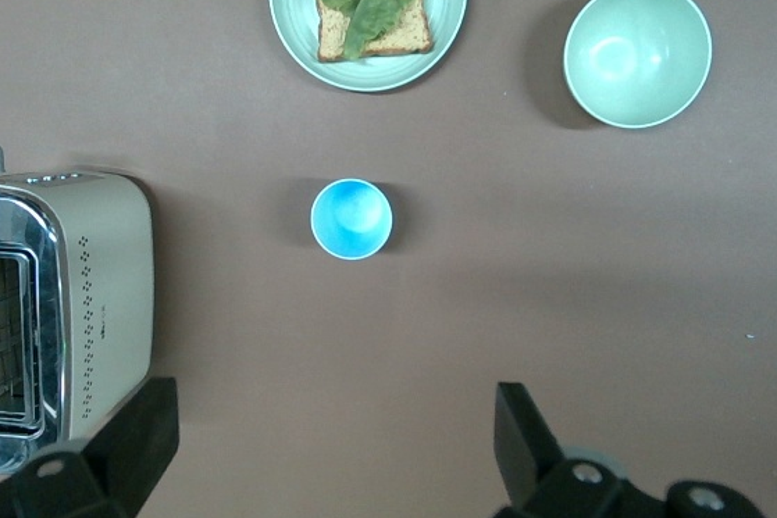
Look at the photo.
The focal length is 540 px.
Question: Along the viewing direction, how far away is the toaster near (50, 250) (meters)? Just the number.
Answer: 0.432

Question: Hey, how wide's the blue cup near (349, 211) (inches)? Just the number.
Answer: 3.3

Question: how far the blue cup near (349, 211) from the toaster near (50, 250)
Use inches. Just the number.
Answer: 11.2

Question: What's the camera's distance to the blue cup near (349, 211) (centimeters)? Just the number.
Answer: 58.8

